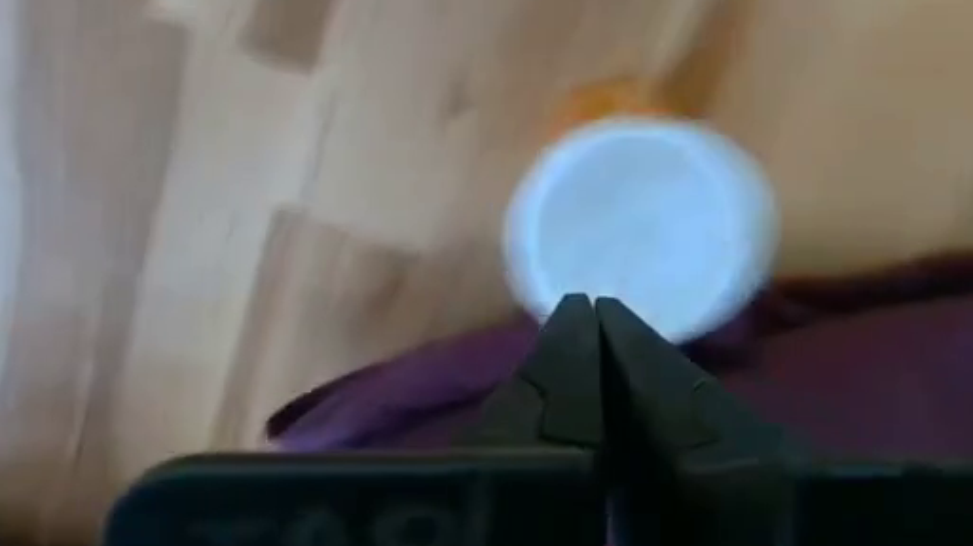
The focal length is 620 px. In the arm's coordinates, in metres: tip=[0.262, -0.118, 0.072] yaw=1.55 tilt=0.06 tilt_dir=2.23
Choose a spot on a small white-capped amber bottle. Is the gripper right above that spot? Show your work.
Small white-capped amber bottle: pixel (638, 228)
Going straight down, the gripper lands at: (565, 209)
Error right in the picture: about 0.010 m
Error up in the picture: about 0.014 m, ignoring height (the point only appears below the landing spot because of the viewpoint)
Picture right, in the arm's axes = (cos(yaw), sin(yaw)) = (cos(1.55), sin(1.55)) = (0.021, 1.000)
Picture up, in the arm's axes = (-sin(yaw), cos(yaw)) = (-1.000, 0.021)
Move = error right * picture right + error up * picture up = 0.010 * (0.021, 1.000) + 0.014 * (-1.000, 0.021) = (-0.014, 0.010) m
Goal = tip + move = (0.262, -0.118) + (-0.014, 0.010) = (0.248, -0.108) m
Distance to move = sqrt((-0.014)^2 + 0.010^2) = 0.017 m
Lined up (within 0.02 m)? 0.017 < 0.02, so yes
